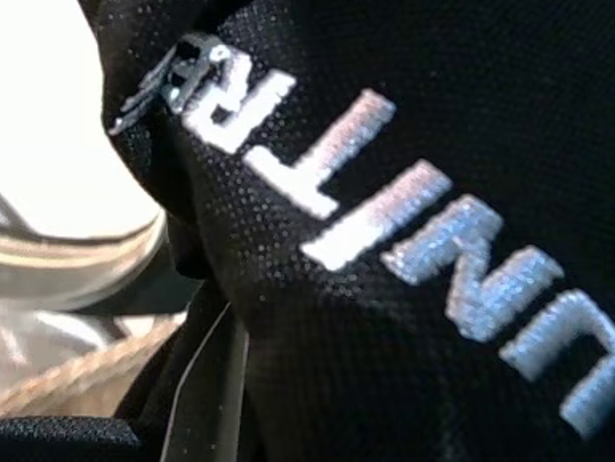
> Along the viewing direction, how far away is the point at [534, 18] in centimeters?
The point at [534, 18] lies at roughly 7.1 cm from the camera.
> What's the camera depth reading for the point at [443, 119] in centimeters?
The range from the camera to the point at [443, 119] is 6.7 cm.
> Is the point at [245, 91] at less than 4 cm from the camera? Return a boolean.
false
